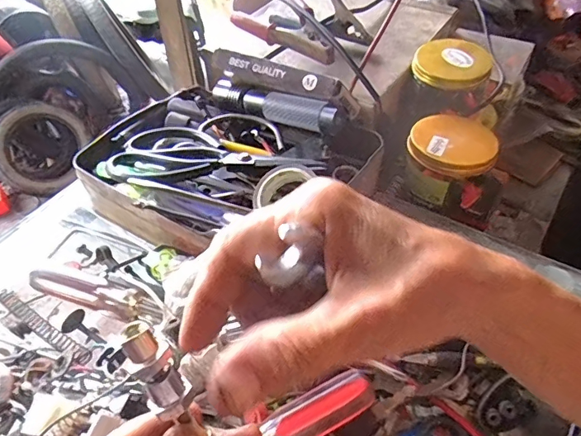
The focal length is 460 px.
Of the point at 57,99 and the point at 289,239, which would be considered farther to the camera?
the point at 57,99

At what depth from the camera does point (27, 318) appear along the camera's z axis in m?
0.380

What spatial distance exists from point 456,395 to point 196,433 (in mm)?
231

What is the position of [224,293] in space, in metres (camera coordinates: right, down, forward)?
(-0.026, 0.030, 0.183)

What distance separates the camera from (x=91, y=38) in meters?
2.005

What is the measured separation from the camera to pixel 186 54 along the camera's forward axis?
0.532m

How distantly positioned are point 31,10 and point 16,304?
197.2cm

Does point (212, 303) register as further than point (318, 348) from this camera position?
Yes

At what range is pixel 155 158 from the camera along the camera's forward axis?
0.410m

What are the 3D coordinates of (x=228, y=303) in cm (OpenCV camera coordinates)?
(-2.5, 3.4, 18.4)

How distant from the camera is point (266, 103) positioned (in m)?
0.463

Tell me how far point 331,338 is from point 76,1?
2.317 metres

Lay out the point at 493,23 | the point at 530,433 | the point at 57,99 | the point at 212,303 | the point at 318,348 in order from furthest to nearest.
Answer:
the point at 57,99, the point at 493,23, the point at 530,433, the point at 212,303, the point at 318,348

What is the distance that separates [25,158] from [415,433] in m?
2.101

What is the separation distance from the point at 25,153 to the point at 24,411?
1.946m

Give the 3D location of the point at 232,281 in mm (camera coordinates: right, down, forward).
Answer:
(-23, 25, 182)

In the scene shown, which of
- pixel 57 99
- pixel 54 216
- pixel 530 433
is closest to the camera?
pixel 530 433

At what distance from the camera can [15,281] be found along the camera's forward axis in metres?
0.409

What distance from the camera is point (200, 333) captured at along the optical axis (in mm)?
183

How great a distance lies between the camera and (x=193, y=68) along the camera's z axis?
540 mm

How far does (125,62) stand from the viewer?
2.053 meters

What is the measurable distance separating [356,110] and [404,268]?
324 mm

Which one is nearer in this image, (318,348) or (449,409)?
(318,348)
